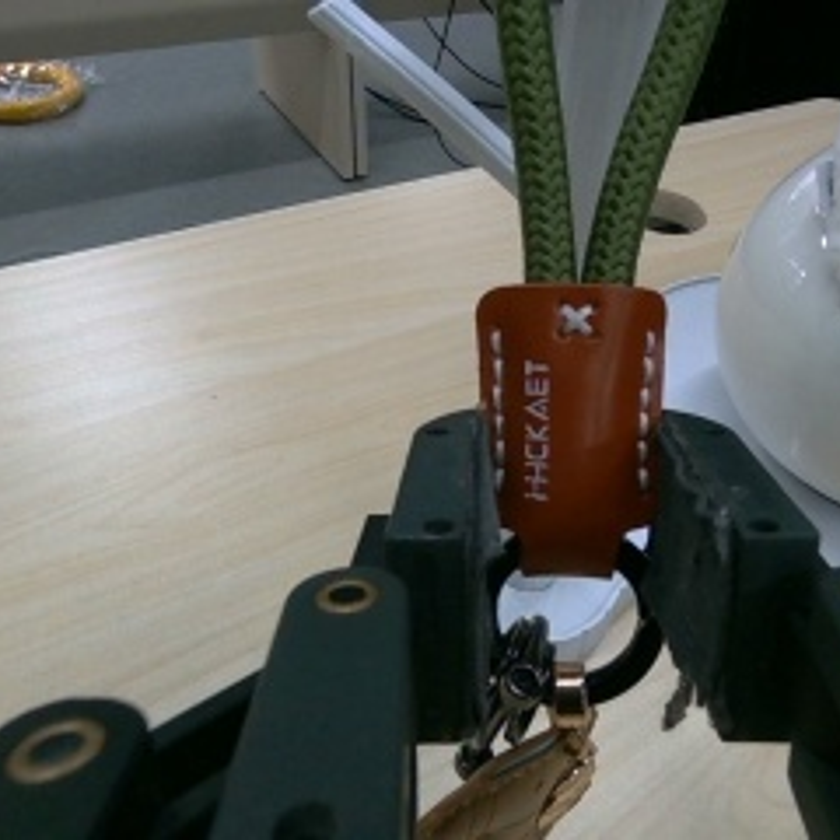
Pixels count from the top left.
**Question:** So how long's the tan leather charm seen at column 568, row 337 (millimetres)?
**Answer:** 34

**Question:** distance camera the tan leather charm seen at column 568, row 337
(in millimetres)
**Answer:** 84

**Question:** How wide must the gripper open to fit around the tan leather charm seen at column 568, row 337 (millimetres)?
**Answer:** 19

